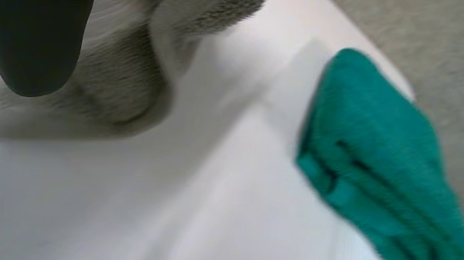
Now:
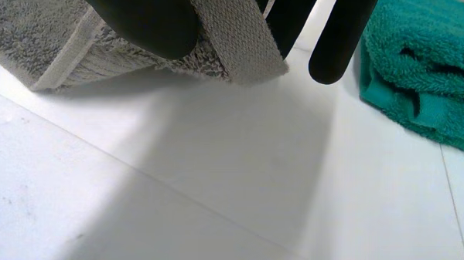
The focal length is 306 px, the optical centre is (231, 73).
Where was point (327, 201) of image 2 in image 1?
[239, 249]
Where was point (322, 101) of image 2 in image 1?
[263, 158]
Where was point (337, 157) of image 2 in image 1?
[259, 213]
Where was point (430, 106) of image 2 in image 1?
[342, 189]
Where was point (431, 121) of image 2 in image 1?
[339, 199]
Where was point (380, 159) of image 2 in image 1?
[290, 220]
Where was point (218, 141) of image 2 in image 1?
[171, 180]
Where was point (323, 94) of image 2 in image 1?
[267, 152]
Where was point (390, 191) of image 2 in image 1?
[288, 250]
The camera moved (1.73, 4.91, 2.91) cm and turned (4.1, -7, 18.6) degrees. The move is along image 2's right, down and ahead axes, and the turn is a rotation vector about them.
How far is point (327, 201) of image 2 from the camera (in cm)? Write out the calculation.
Match in image 1: (239, 249)
Lens distortion: small
Without the rotation = (239, 249) rotated by (-4.1, 7, -18.6) degrees = (341, 265)
Shift in y = 265 - 201 = 64 px
Pixels from centre = 265 - 73 = 192 px
Depth = (focal length × move down - pixels from centre × move ahead) / shift = (306 × 4.91 - 192 × 2.91) / 64 = (1502.46 - 558.72) / 64 = 943.74 / 64 = 14.7 cm
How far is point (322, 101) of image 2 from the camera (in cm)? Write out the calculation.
Match in image 1: (263, 158)
Lens distortion: small
Without the rotation = (263, 158) rotated by (-4.1, 7, -18.6) degrees = (333, 163)
Shift in y = 163 - 101 = 62 px
Pixels from centre = 163 - 73 = 90 px
Depth = (focal length × move down - pixels from centre × move ahead) / shift = (306 × 4.91 - 90 × 2.91) / 62 = (1502.46 - 261.9) / 62 = 1240.56 / 62 = 20.0 cm
